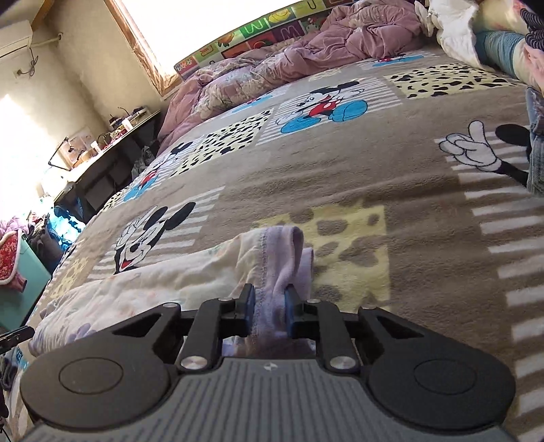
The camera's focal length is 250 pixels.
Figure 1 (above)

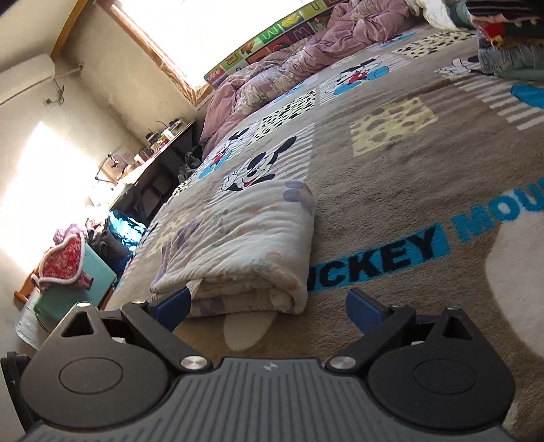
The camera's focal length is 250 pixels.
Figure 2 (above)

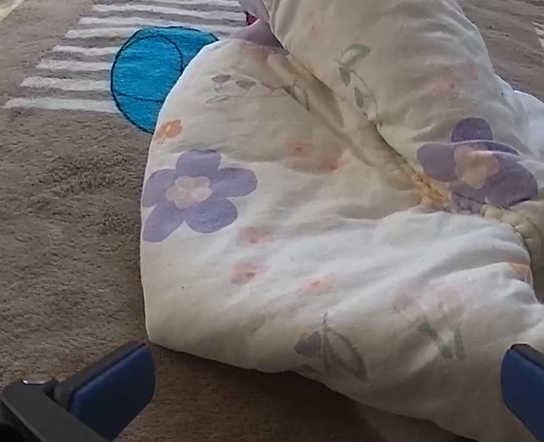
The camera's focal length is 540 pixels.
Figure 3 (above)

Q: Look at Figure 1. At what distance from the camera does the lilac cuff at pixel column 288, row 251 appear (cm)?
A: 16.6
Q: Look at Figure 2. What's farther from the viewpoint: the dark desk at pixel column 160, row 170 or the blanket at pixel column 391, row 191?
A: dark desk
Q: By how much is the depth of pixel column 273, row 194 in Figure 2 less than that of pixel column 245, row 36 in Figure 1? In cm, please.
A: 89.7
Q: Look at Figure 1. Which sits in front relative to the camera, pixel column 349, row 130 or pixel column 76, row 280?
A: pixel column 349, row 130
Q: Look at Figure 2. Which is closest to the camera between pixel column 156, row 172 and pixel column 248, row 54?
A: pixel column 248, row 54
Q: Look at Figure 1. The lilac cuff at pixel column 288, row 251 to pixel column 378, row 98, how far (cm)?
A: 42.5
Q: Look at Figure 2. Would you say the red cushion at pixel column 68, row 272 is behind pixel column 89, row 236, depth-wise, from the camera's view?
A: no
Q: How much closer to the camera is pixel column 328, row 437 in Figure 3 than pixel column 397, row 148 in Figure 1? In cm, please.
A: 7.6
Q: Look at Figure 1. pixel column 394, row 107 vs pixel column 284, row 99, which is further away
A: pixel column 284, row 99
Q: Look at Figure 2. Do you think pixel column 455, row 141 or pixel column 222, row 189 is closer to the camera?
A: pixel column 455, row 141
